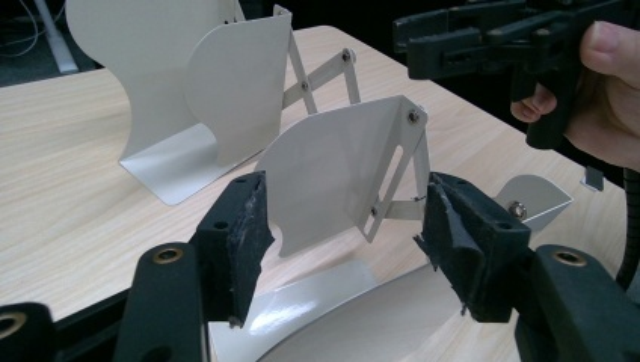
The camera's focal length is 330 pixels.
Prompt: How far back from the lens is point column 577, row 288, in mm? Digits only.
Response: 59

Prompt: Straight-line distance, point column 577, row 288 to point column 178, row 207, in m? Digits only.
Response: 0.306

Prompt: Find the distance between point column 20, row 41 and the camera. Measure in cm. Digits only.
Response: 156.8

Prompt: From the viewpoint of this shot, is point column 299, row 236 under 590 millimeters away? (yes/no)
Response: Yes

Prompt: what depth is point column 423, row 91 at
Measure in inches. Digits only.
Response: 21.1

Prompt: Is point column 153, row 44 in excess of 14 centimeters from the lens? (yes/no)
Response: Yes

